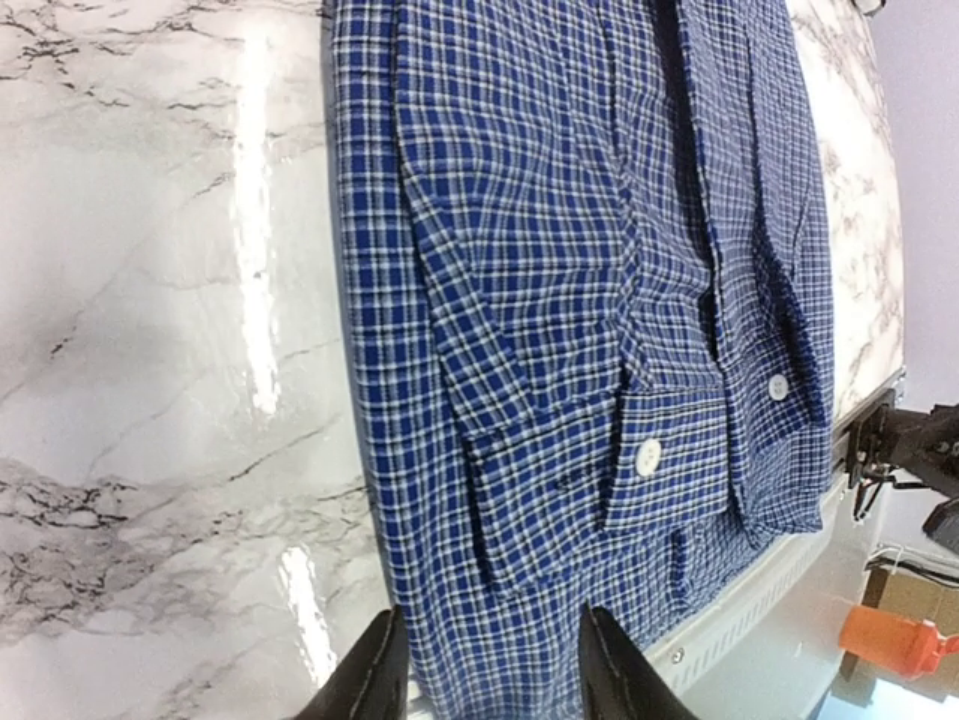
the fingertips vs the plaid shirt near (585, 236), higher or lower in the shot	Lower
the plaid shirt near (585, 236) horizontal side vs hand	Right
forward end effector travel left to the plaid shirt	82 millimeters
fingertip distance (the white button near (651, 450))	87 millimeters
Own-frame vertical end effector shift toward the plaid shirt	Up
